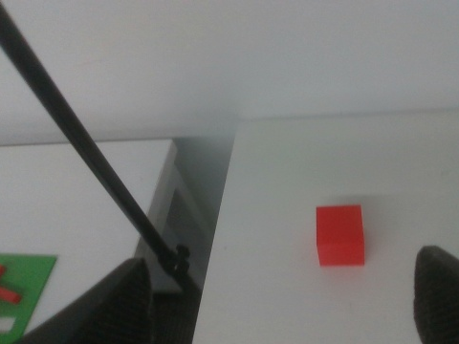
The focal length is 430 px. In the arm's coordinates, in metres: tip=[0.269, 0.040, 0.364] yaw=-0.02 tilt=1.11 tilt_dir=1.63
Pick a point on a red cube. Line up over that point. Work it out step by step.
Red cube: pixel (340, 239)
Going straight down, the gripper lands: below the image
Error right in the image ~ 0.015 m
Error up in the image ~ 0.184 m
Image right, in the arm's axes = (cos(yaw), sin(yaw)) = (cos(-0.02), sin(-0.02)) = (1.000, -0.020)
Image up, in the arm's axes = (-sin(yaw), cos(yaw)) = (0.020, 1.000)
Move = error right * image right + error up * image up = 0.015 * (1.000, -0.020) + 0.184 * (0.020, 1.000) = (0.019, 0.184) m
Target = tip + move = (0.269, 0.040) + (0.019, 0.184) = (0.288, 0.224) m
Distance to move = sqrt(0.019**2 + 0.184**2) = 0.185 m
Already lined up (within 0.02 m)? 0.185 >= 0.02, so no
